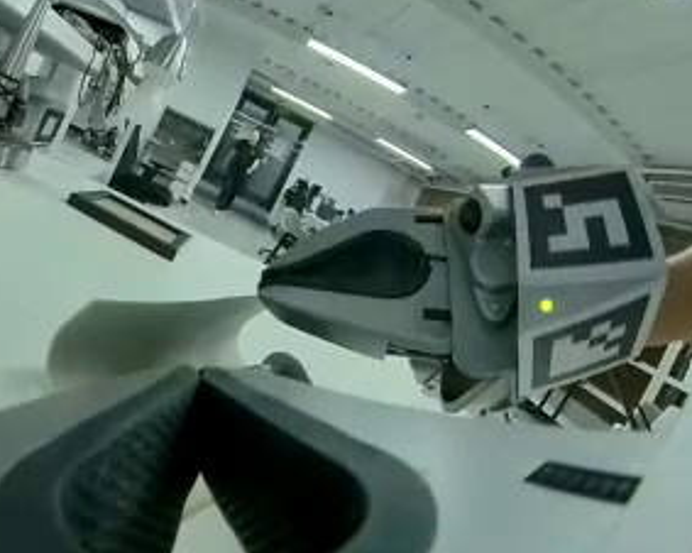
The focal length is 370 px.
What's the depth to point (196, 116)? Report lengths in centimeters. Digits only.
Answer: 353.7
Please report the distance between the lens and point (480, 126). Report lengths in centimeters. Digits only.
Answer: 486.9
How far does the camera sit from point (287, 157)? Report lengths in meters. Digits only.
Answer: 4.079
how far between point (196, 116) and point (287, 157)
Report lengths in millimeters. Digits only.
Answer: 1151
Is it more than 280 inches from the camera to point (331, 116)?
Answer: no
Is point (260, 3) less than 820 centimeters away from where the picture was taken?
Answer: yes
